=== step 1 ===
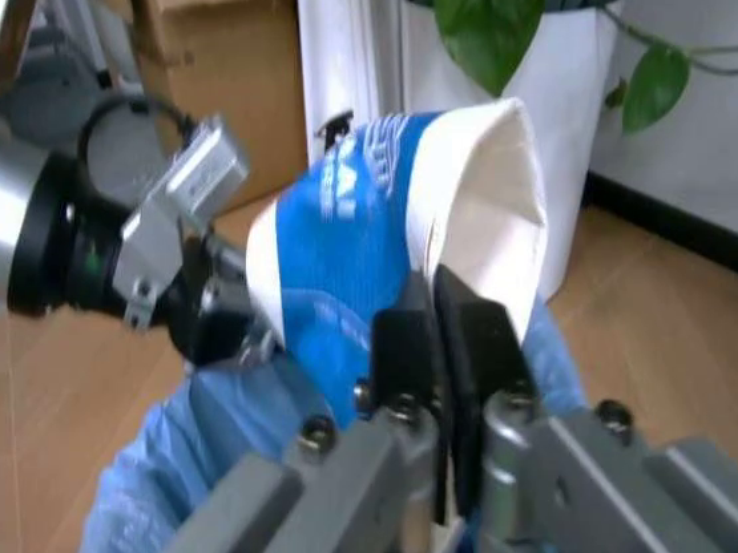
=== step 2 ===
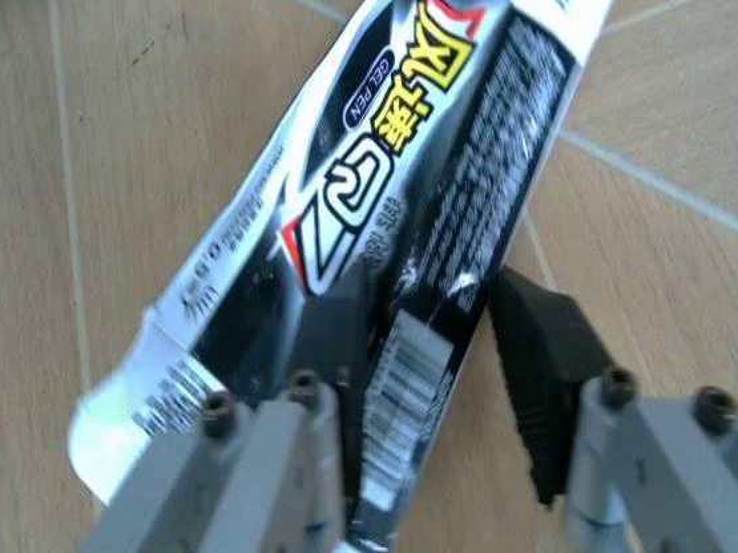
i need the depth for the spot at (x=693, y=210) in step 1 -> Approximately 35.4 in.
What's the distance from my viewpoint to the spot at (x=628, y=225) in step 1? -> Approximately 39.6 in.
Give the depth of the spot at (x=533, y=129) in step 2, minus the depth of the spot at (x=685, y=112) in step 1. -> -29.0 in.
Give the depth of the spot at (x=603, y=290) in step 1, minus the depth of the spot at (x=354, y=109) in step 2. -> 28.3 in.
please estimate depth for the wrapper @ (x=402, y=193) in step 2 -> Approximately 5.2 in.
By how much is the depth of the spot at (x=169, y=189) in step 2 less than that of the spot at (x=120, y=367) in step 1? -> 26.4 in.
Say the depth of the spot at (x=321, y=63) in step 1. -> Approximately 39.5 in.
